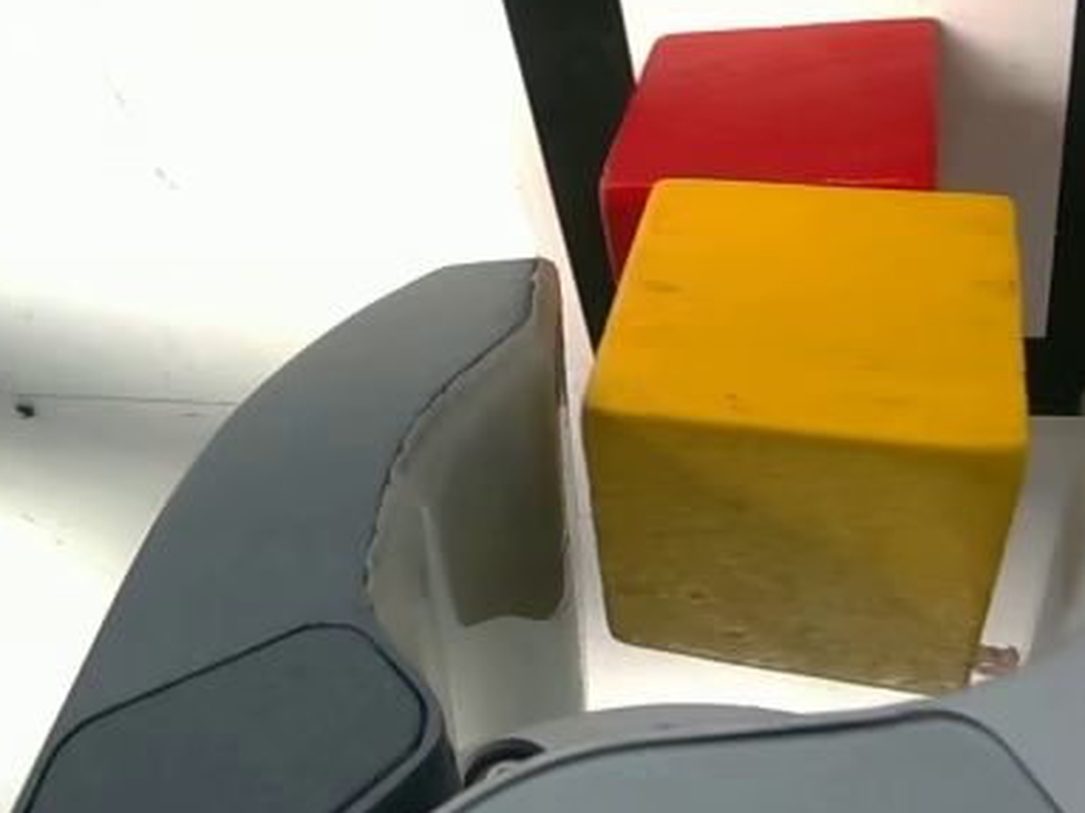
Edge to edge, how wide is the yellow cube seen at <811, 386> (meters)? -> 0.038m.
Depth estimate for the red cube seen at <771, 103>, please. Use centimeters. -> 14.4cm.
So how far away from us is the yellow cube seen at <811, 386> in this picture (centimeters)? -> 10.0cm.
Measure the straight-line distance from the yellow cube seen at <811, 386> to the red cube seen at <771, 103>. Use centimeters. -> 5.8cm.
